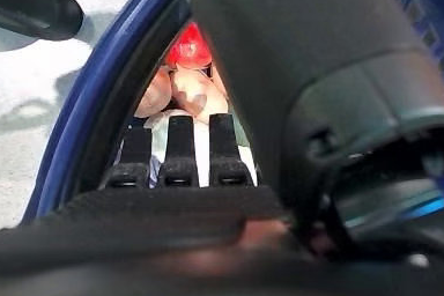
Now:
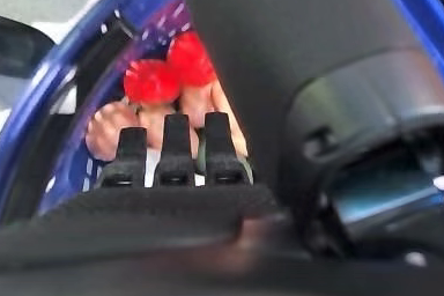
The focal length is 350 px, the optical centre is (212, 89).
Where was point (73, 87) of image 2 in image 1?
moved
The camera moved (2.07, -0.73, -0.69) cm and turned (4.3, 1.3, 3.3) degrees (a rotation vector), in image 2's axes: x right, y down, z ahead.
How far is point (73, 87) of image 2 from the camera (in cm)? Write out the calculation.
Same point in image 1: it moved, so can't triangulate
Estimated depth ≈ 13.6 cm
